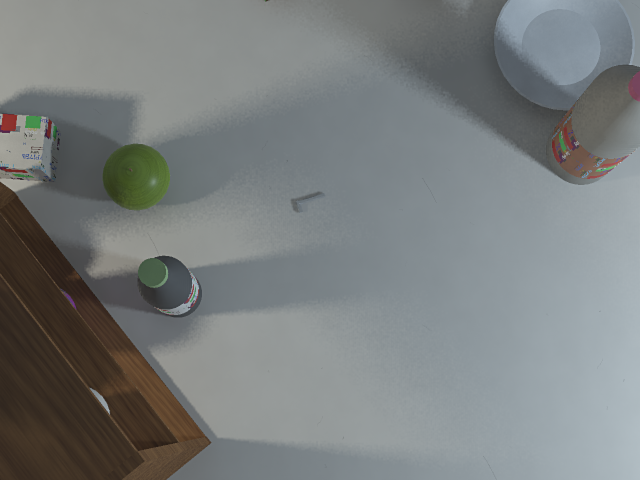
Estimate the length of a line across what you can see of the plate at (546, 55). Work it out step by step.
Actual size ≈ 17.4 cm
Endpoints: (496, 55), (633, 55)
Size in pixels = 633 − 496 = 137 px
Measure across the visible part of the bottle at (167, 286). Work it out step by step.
Actual size ≈ 5.7 cm
Endpoints: (150, 304), (186, 268)
Size in pixels = √((186 − 150)² + (304 − 268)²) = 51 px
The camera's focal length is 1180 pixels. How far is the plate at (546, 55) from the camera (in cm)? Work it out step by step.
Depth = focal length × actual size / size in pixels = 1180 × 17.4 / 137 = 149.9 cm
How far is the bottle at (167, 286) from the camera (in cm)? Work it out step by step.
Depth = focal length × actual size / size in pixels = 1180 × 5.7 / 51 = 131.9 cm
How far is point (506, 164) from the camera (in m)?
1.499
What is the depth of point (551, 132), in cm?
149.5
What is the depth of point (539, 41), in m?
1.519
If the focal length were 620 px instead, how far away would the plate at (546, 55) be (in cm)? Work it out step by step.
Depth = focal length × actual size / size in pixels = 620 × 17.4 / 137 = 78.7 cm
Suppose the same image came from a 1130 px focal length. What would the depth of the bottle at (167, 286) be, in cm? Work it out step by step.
Depth = focal length × actual size / size in pixels = 1130 × 5.7 / 51 = 126.3 cm
